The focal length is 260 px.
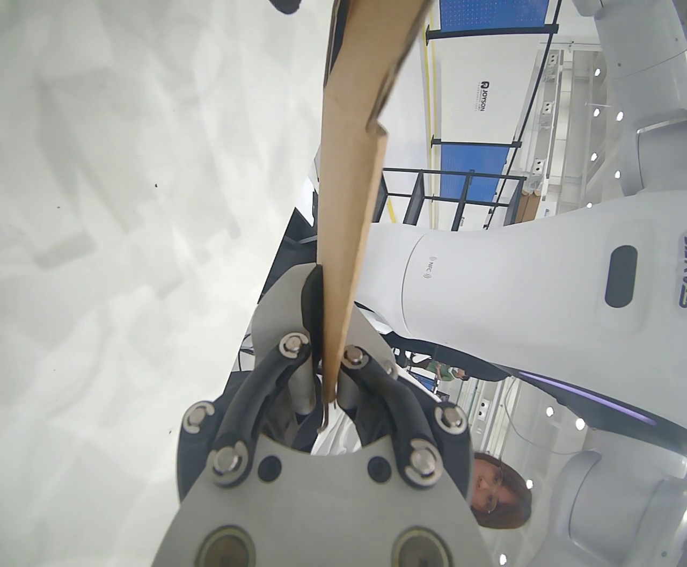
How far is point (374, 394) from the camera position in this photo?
7.7 cm

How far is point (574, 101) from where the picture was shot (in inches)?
133.29

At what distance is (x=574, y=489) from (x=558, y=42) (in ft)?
17.137

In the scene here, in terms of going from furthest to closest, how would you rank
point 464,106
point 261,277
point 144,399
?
point 464,106 → point 261,277 → point 144,399

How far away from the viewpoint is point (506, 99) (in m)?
2.681

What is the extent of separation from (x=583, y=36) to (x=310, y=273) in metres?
5.405

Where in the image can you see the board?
(347, 188)

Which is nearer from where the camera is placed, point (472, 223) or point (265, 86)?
point (265, 86)

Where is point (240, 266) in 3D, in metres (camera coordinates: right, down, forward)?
(-0.110, -0.027, 0.320)

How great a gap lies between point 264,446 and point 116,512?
1.000 feet

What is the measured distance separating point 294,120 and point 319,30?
13.5 cm

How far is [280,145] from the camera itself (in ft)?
1.090

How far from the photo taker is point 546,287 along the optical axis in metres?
0.300

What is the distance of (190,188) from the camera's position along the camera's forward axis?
0.236 m

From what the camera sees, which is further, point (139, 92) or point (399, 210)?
point (399, 210)

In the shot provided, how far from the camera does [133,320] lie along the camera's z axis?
8.42 inches

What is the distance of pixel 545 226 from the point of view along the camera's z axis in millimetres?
340

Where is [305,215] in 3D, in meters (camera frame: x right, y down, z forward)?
(-0.074, -0.236, 0.832)
